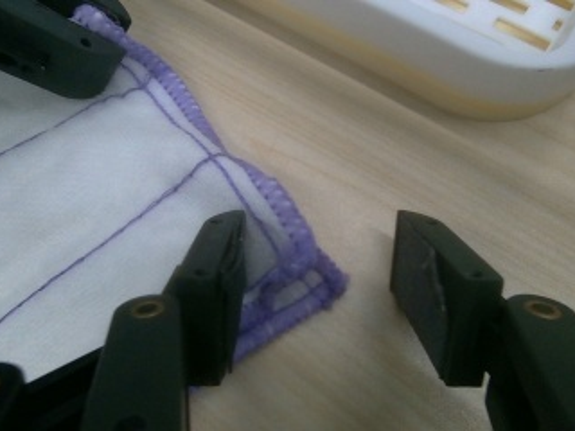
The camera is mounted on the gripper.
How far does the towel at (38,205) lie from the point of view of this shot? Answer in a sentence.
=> Along the camera's viewing axis, the towel at (38,205) is 9.7 centimeters out.
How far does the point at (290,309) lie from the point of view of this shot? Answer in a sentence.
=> Along the camera's viewing axis, the point at (290,309) is 10.8 centimeters out.
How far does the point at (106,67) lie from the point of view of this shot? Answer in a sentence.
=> Along the camera's viewing axis, the point at (106,67) is 10.9 centimeters out.
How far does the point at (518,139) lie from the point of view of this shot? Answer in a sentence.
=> Along the camera's viewing axis, the point at (518,139) is 12.2 centimeters out.
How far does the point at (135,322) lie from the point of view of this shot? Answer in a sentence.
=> Along the camera's viewing axis, the point at (135,322) is 6.0 centimeters out.
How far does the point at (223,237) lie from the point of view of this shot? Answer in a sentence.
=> Along the camera's viewing axis, the point at (223,237) is 7.9 centimeters out.
